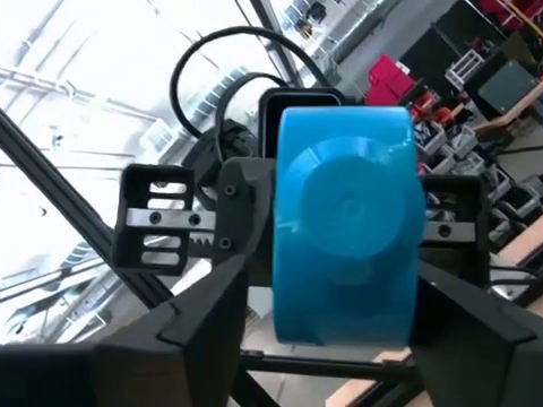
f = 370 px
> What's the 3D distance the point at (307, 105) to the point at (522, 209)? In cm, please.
215 centimeters
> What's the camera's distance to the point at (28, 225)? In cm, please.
338 centimeters
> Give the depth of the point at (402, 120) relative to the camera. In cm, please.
9 centimeters
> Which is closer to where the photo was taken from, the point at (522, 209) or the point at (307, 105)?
The point at (307, 105)
